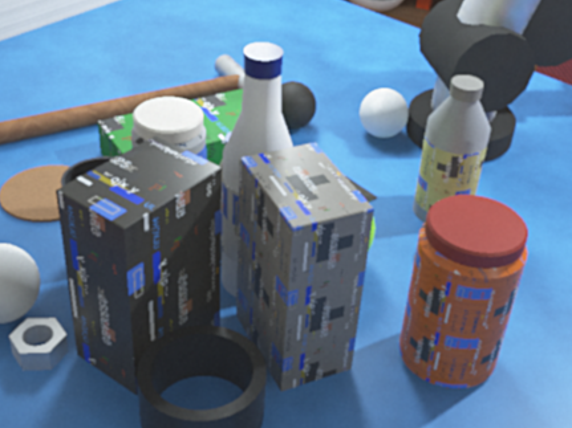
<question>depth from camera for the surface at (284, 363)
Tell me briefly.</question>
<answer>The surface at (284, 363) sits about 661 millimetres away.</answer>
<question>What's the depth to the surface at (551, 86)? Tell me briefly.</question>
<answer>I'd say 1133 millimetres.</answer>
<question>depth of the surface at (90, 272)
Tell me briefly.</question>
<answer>The camera is 624 millimetres from the surface at (90, 272).</answer>
